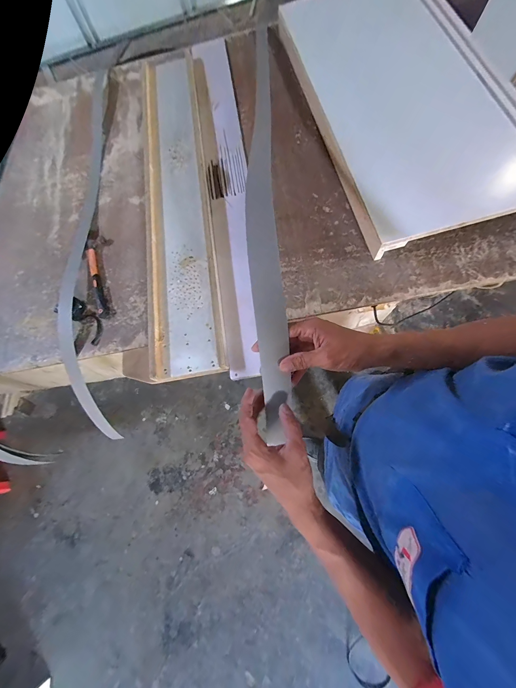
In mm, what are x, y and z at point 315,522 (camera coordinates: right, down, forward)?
(68, 212, 314)

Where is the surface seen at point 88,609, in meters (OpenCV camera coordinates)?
(-0.732, 1.148, 1.140)

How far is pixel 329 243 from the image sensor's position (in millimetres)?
715

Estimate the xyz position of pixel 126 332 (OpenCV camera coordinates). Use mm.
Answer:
(-356, -32, 712)

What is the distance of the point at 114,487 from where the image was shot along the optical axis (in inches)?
51.66

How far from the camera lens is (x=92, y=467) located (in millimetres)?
1316

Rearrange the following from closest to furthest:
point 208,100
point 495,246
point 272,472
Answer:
1. point 272,472
2. point 495,246
3. point 208,100

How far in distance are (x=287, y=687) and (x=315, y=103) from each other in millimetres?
2110

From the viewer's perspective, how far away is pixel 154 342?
659 mm

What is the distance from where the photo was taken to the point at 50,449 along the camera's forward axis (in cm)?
132.8

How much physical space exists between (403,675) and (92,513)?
1.481m

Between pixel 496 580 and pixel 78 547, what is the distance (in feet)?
5.524

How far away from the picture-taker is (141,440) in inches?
53.88

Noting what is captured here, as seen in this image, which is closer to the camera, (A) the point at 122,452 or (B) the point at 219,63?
(B) the point at 219,63

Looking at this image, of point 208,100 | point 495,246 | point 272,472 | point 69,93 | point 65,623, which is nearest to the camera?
point 272,472

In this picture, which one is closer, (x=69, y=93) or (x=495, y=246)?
(x=495, y=246)

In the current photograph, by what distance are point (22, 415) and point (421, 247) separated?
199.1 cm

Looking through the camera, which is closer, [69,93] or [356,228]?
[356,228]

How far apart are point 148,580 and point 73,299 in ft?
4.129

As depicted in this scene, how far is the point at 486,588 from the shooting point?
164 millimetres

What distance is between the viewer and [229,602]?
3.754 ft

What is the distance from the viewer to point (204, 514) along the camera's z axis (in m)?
1.261

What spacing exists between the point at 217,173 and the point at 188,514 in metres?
1.425
